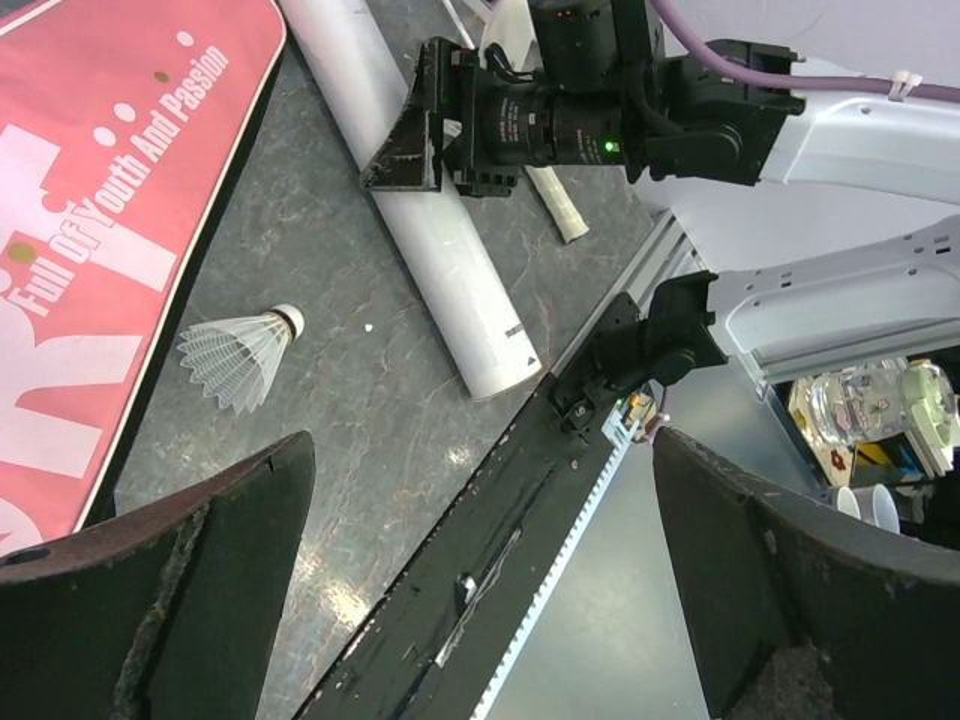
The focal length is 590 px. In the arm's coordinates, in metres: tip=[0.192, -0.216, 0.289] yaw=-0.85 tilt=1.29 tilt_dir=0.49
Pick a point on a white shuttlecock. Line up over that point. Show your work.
White shuttlecock: pixel (234, 353)
Going straight down, the gripper lands at: (201, 512)
Error right in the picture ≈ -0.003 m
Error up in the picture ≈ 0.092 m
Picture right, in the arm's axes = (cos(yaw), sin(yaw)) = (cos(-0.85), sin(-0.85)) = (0.660, -0.751)
Picture up, in the arm's axes = (-sin(yaw), cos(yaw)) = (0.751, 0.660)
Move = error right * picture right + error up * picture up = -0.003 * (0.660, -0.751) + 0.092 * (0.751, 0.660) = (0.067, 0.063) m
New position = tip + move = (0.192, -0.216) + (0.067, 0.063) = (0.259, -0.153) m
Length of the move = sqrt(0.067^2 + 0.063^2) = 0.092 m
Lined up before moving (within 0.02 m)? 0.092 >= 0.02, so no
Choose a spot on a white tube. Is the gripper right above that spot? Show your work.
White tube: pixel (338, 36)
Going straight down, the gripper lands at: (201, 512)
Error right in the picture ≈ 0.032 m
Error up in the picture ≈ 0.351 m
Picture right, in the arm's axes = (cos(yaw), sin(yaw)) = (cos(-0.85), sin(-0.85)) = (0.660, -0.751)
Picture up, in the arm's axes = (-sin(yaw), cos(yaw)) = (0.751, 0.660)
Move = error right * picture right + error up * picture up = 0.032 * (0.660, -0.751) + 0.351 * (0.751, 0.660) = (0.285, 0.208) m
New position = tip + move = (0.192, -0.216) + (0.285, 0.208) = (0.477, -0.008) m
Length of the move = sqrt(0.285^2 + 0.208^2) = 0.353 m
Lined up (within 0.02 m)? 0.353 >= 0.02, so no
